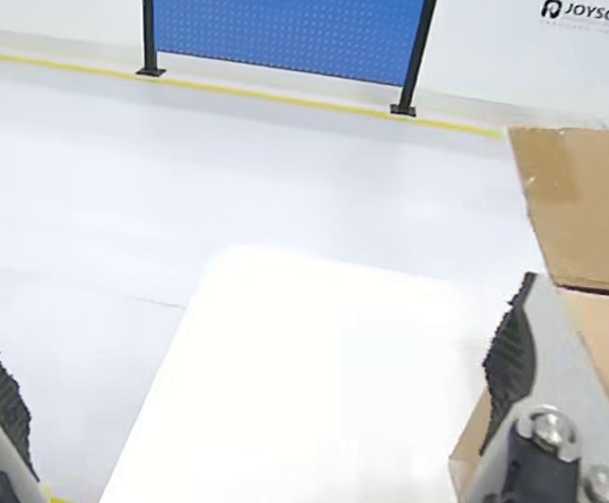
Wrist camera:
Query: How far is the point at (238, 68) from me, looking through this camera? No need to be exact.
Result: 3.0 metres.
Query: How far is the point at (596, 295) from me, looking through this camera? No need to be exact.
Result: 0.3 metres.
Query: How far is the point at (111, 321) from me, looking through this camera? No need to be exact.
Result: 1.4 metres.
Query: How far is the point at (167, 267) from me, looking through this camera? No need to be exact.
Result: 1.6 metres.
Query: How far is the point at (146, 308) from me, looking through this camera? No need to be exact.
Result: 1.4 metres.
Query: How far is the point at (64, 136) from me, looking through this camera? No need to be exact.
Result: 2.2 metres.
